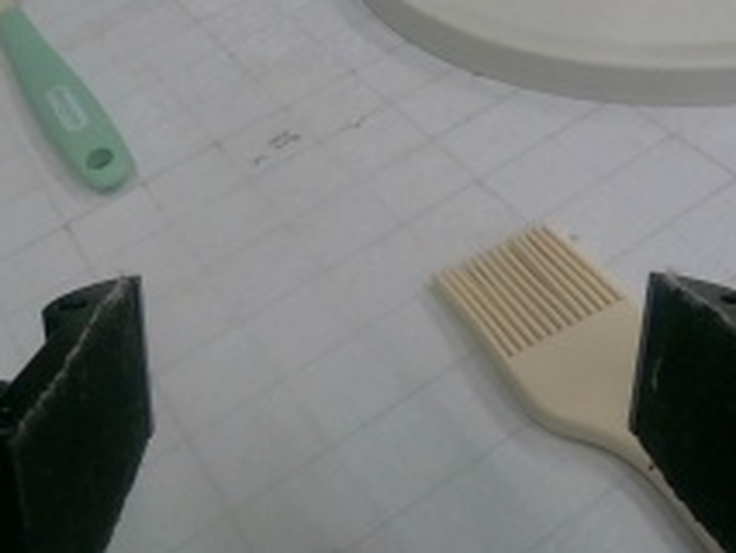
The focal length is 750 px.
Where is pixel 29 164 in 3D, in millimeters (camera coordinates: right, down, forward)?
(-101, -33, 217)

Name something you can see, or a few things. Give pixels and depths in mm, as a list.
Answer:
- cream pastry brush (558, 319): 160 mm

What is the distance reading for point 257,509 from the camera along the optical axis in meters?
0.15

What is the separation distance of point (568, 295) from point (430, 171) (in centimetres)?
5.5

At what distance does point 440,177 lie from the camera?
7.77 inches

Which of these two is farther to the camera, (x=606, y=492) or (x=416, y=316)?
(x=416, y=316)

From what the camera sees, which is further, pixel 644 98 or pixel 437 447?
pixel 644 98

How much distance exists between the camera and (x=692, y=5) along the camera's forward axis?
8.36 inches

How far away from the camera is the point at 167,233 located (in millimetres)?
195

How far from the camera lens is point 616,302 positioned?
0.16m

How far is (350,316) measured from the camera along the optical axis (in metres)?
0.17

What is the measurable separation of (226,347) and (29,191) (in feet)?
0.28

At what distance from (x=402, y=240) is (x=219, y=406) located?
0.06 m

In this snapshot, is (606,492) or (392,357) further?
(392,357)

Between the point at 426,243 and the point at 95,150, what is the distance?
0.10 meters

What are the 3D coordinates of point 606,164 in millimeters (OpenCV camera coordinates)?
(60, -28, 195)

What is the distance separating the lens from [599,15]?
0.703 feet

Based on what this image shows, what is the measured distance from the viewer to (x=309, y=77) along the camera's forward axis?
0.23 m
